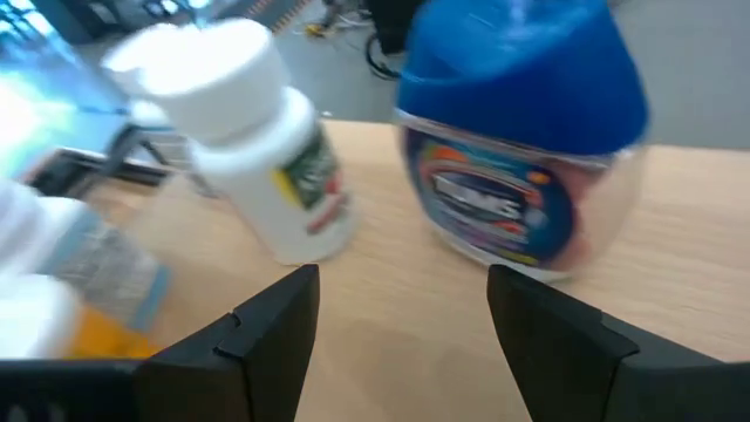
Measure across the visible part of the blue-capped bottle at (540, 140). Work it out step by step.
Physical span ≈ 6.6 cm
Opposite edges: (402, 140), (642, 140)
Span in the image = 642 − 402 = 240 px
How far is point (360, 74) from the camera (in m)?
2.294
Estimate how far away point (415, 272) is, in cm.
16.0
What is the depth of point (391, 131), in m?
0.221
